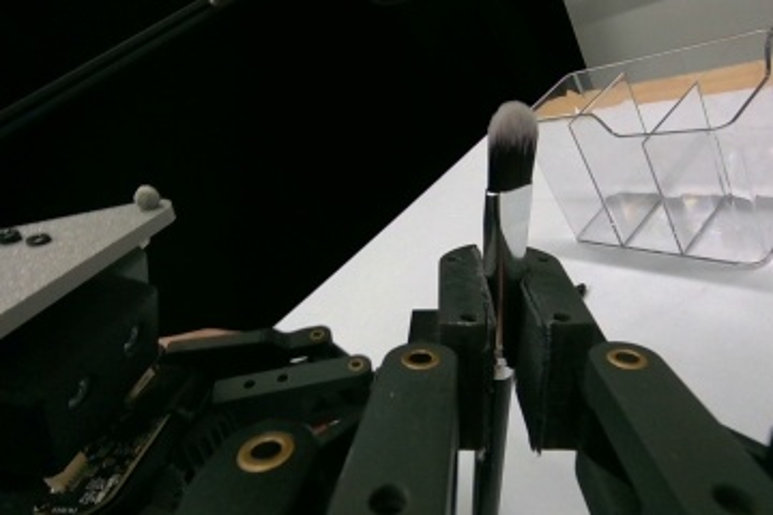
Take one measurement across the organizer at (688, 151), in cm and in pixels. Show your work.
True size ≈ 11.5 cm
Edges: (652, 57), (683, 254)
Size in pixels = √((683 − 652)² + (254 − 57)²) = 199 px
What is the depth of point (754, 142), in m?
0.214
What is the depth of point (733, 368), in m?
0.209
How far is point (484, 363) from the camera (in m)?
0.079
